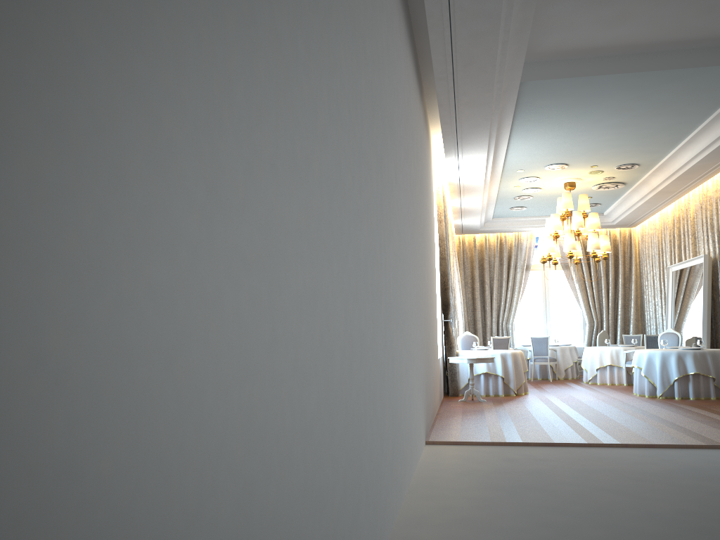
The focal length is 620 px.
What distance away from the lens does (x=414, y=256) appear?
617 cm

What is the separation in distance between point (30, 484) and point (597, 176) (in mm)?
13248

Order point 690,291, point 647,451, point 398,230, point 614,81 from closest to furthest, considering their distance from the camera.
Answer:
point 398,230 → point 647,451 → point 614,81 → point 690,291

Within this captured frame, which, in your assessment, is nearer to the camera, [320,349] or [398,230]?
[320,349]

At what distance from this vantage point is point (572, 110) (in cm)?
889

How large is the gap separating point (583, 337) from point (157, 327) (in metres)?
17.9

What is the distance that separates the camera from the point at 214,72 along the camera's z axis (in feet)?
4.24

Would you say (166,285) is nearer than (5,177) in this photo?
No

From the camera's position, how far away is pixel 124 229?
93 centimetres

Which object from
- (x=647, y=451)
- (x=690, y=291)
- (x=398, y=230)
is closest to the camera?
(x=398, y=230)

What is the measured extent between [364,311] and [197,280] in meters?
1.93

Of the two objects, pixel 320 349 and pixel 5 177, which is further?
pixel 320 349

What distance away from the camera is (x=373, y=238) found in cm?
347

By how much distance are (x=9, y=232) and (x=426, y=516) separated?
390cm

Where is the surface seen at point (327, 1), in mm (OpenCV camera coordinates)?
(-128, -1048, 2437)

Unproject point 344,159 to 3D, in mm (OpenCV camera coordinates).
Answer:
(-68, -476, 2680)

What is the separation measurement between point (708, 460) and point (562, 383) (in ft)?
29.2

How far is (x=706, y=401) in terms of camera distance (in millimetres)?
10271

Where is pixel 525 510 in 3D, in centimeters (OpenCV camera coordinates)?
(112, 163, 422)

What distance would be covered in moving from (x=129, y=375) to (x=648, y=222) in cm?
1740

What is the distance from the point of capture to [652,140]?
1034 cm

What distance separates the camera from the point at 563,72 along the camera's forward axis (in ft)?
25.6

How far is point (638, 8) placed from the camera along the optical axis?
659cm
